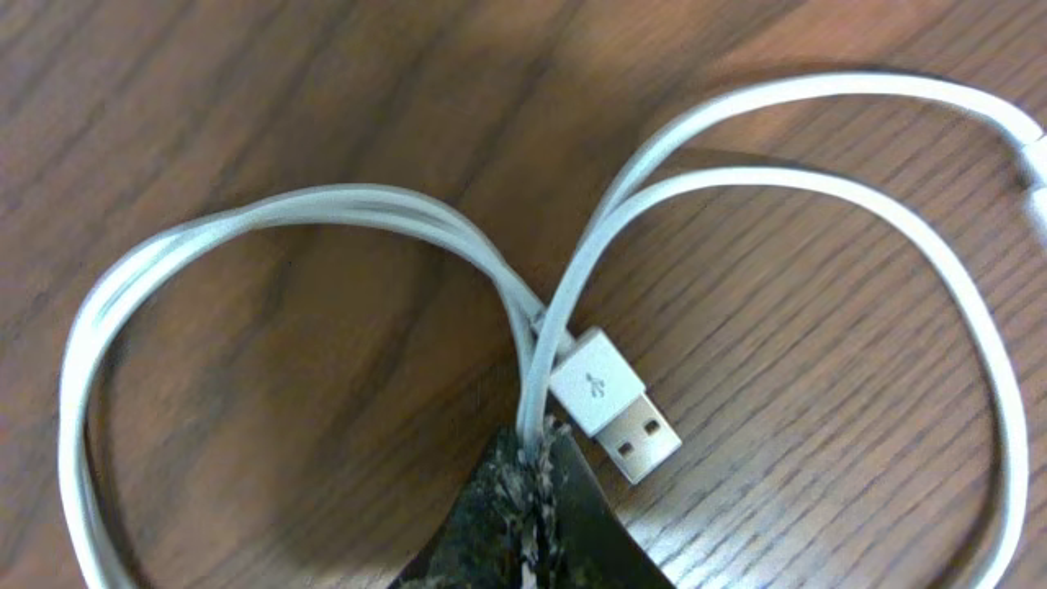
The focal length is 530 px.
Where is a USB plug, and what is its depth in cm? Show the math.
Pixel: (597, 386)
Edge pixels: (570, 352), (657, 464)
Size in pixels = sqrt((657 - 570)^2 + (464 - 352)^2) = 142 px
True size ≈ 2.6 cm
Distance = focal length * true size / size in pixels = 530 * 2.6 / 142 = 9.7 cm
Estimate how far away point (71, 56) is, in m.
0.095
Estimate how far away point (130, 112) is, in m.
0.095
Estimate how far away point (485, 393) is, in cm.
9.7
